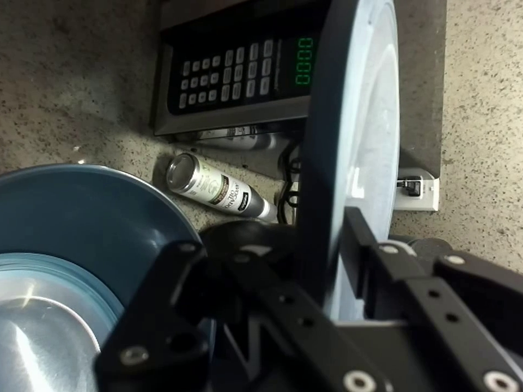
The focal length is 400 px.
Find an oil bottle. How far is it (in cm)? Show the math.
Position in the image: (222, 187)
Endpoints: (215, 208), (229, 175)
Span in pixels = √((229 − 215)² + (208 − 175)²) = 36 px
Real span ≈ 4.8 cm
Distance from the camera = focal length × real span / span in pixels = 400 × 4.8 / 36 = 53.3 cm
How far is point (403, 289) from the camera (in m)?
0.101
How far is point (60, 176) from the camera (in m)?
0.296
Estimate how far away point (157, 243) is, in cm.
39.6
